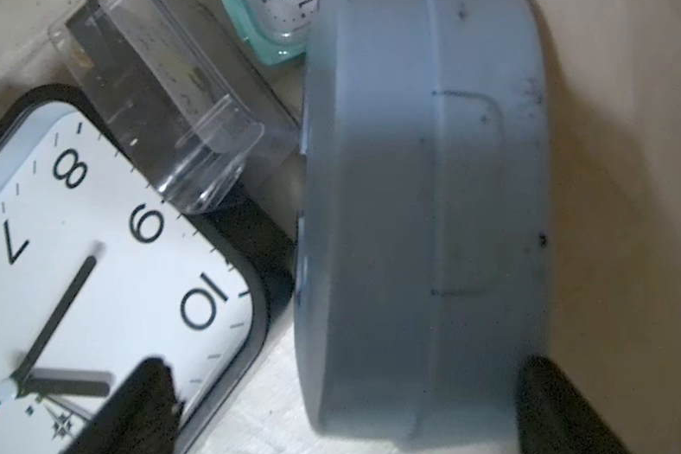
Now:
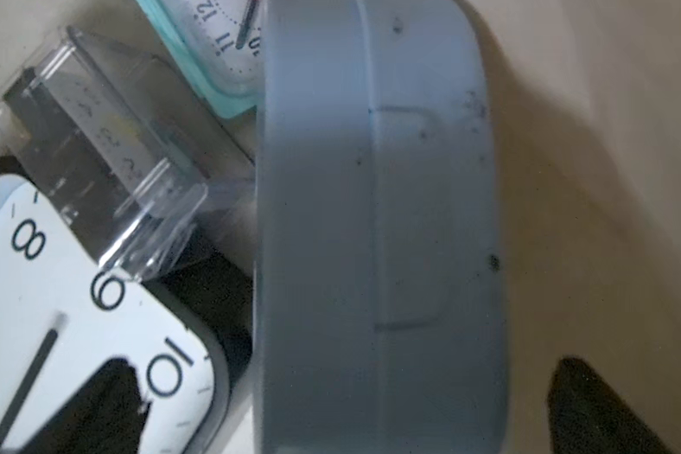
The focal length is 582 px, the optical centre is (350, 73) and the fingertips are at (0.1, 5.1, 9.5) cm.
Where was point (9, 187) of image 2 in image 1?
[55, 116]
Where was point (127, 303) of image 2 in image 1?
[165, 236]
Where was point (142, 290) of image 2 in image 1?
[185, 224]
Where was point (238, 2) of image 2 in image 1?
out of view
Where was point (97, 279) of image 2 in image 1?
[136, 212]
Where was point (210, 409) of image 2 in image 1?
[244, 344]
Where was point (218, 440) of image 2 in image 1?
[247, 375]
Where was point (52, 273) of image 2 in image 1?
[91, 203]
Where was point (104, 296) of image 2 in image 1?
[142, 228]
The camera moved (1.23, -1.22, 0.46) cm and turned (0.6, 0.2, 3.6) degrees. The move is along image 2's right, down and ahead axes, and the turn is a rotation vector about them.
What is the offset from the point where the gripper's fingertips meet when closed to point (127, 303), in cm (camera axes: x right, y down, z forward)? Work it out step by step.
Match in image 1: (165, 236)
Lens distortion: small
Without the rotation = (165, 236) rotated by (-0.6, -0.2, -3.6) degrees = (173, 254)
Parallax in y = 254 - 303 = -49 px
Pixels from centre = 254 - 73 = 181 px
Depth = (focal length · move down - pixels from centre · move ahead) / parallax = (582 · (-1.22) - 181 · 0.46) / (-49) = (-710.04 - 83.26) / (-49) = -793.3 / (-49) = 16.2 cm
Right of the camera ≈ -6.2 cm
Down from the camera ≈ 6.0 cm
From the fingertips = (right, down, depth) - fingertips = (-6.2, 6.0, 16.2) - (0.1, 5.1, 9.5) = (-6.3, 0.9, 6.7) cm
Between the fingers? no
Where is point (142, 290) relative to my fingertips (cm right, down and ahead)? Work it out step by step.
Match in image 1: (185, 224)
Lens distortion: small, but non-square pixels can throw off triangulation
Depth ≈ 16.1 cm
Right of the camera ≈ -5.8 cm
Down from the camera ≈ 5.6 cm
From the fingertips = (right, down, depth) - fingertips = (-5.8, 5.6, 16.1) - (0.1, 5.1, 9.5) = (-5.9, 0.5, 6.6) cm
Between the fingers? no
